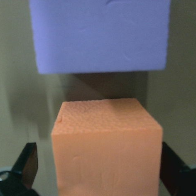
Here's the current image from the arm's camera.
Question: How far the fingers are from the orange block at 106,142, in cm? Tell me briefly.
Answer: From the end effector fingertips to the orange block at 106,142 it is 5.6 centimeters.

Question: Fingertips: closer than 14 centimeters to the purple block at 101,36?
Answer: Yes.

